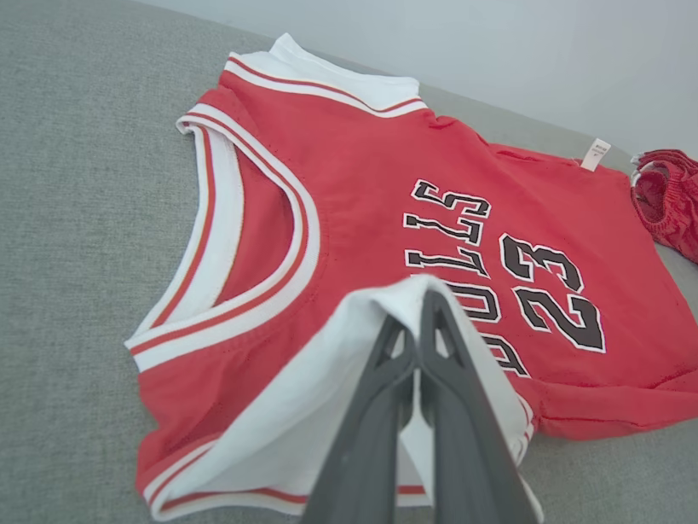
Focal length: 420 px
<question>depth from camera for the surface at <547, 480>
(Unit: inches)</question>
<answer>Roughly 7.8 inches.</answer>
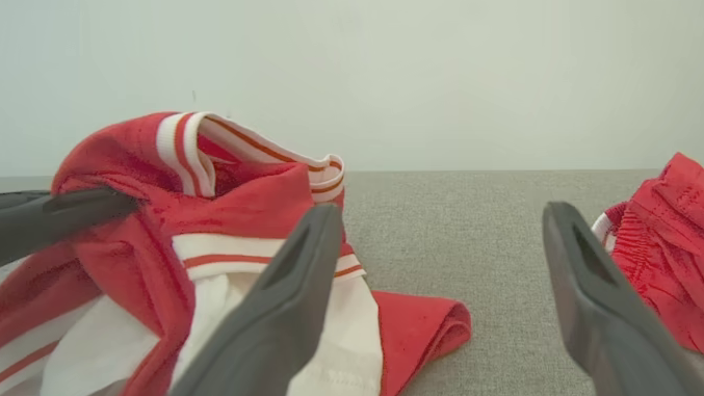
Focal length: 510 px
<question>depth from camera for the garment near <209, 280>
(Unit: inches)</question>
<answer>Roughly 7.7 inches.</answer>
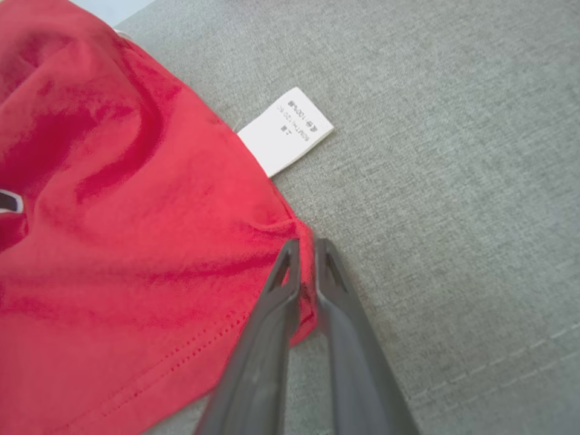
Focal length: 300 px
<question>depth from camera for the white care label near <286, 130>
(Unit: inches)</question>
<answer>Roughly 4.9 inches.</answer>
